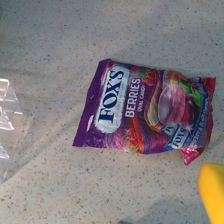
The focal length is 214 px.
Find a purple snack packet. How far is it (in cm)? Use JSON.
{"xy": [147, 113], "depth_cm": 24.8}
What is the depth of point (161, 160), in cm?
26.0
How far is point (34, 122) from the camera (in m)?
0.301
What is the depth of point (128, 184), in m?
0.252
